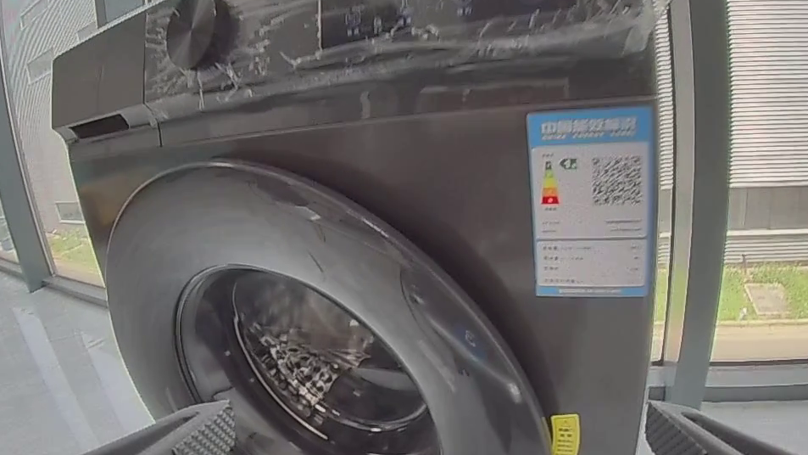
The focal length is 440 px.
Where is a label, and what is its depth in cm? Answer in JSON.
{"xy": [593, 201], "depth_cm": 23.4}
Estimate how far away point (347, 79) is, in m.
0.259
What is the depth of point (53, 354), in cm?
129.4
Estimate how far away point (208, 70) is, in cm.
29.5
